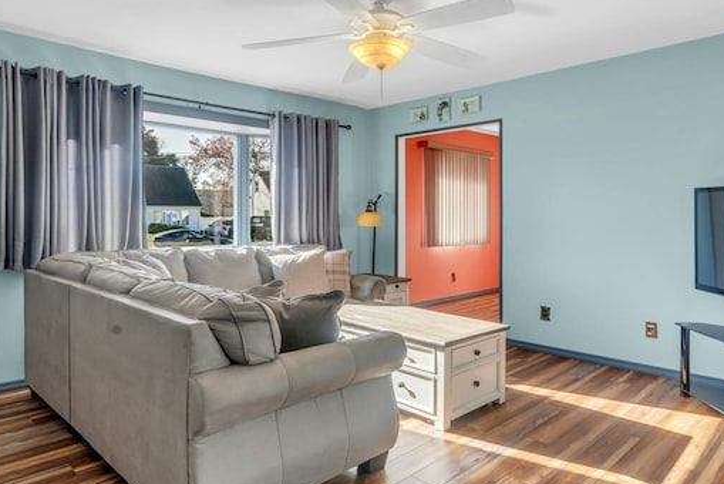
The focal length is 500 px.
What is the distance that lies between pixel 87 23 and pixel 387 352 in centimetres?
277

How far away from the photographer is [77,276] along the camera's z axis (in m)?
2.61

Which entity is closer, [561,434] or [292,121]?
[561,434]

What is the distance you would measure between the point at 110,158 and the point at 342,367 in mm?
2715

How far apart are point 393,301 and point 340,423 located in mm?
2954

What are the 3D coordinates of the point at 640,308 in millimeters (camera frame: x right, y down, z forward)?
(2095, 494, 3825)

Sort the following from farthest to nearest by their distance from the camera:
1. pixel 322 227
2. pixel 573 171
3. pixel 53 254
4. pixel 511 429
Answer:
pixel 322 227, pixel 573 171, pixel 53 254, pixel 511 429

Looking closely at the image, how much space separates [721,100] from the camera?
11.1 feet

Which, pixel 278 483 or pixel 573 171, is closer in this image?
pixel 278 483

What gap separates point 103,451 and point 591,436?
2407 millimetres

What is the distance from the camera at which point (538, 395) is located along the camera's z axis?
11.0ft

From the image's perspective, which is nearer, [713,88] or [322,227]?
[713,88]

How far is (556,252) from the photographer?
4.31m

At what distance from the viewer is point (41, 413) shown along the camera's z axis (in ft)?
9.76

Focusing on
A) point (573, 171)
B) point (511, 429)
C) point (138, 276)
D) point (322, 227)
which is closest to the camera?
point (138, 276)

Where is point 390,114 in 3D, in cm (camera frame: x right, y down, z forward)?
(32, -142, 557)

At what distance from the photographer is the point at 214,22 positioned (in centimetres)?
308

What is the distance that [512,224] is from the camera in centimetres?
459

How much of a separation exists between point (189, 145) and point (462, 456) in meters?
3.42

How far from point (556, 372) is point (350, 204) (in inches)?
109

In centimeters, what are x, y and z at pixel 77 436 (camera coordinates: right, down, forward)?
(-149, 102, 265)

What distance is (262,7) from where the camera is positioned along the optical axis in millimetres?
2856

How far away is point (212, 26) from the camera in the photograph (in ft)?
10.3
